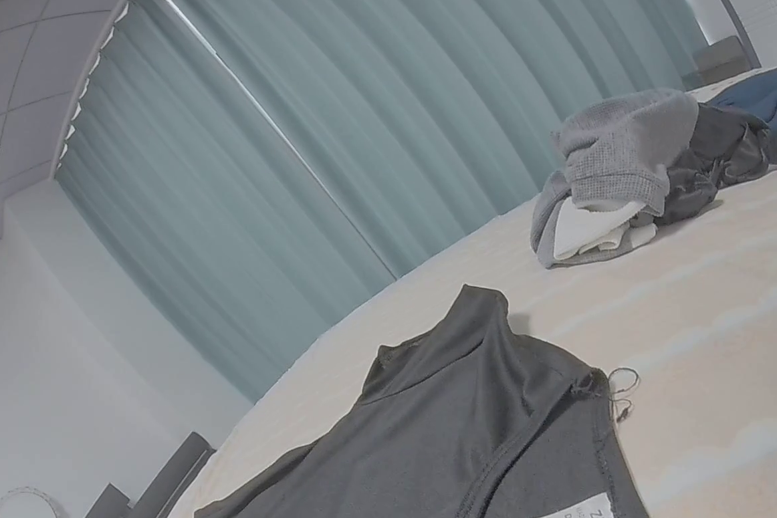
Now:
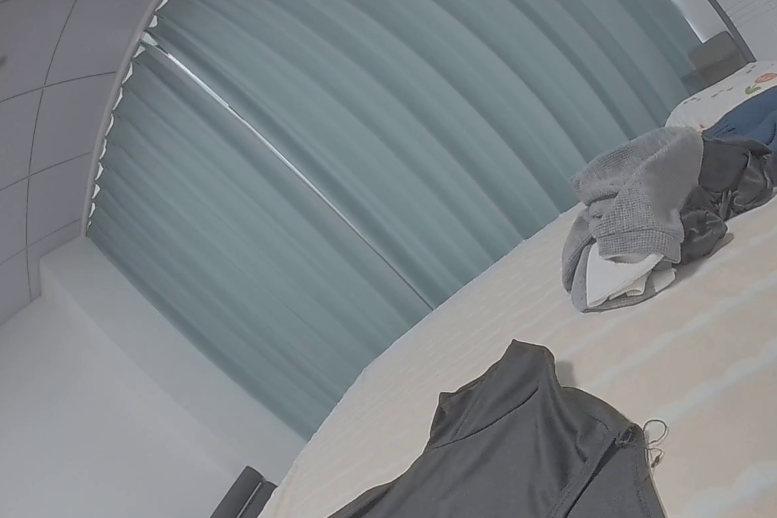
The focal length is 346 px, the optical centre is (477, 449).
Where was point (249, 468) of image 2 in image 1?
[195, 434]
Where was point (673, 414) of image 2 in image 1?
[648, 362]
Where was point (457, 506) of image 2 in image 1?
[375, 468]
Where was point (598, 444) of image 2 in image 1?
[549, 394]
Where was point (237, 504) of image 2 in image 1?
[180, 471]
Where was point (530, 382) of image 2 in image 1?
[478, 330]
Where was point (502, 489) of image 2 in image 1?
[428, 448]
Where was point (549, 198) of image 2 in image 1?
[532, 180]
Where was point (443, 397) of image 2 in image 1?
[383, 350]
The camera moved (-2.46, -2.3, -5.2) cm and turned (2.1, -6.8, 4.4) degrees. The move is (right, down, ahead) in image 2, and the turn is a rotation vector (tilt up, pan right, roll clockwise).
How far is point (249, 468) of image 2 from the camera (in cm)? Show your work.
Same point in image 1: (195, 434)
Lens distortion: too large to triangulate
Estimated depth ≈ 219.2 cm
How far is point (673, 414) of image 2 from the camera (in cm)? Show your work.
Same point in image 1: (648, 362)
Lens distortion: too large to triangulate
Estimated depth ≈ 20.6 cm
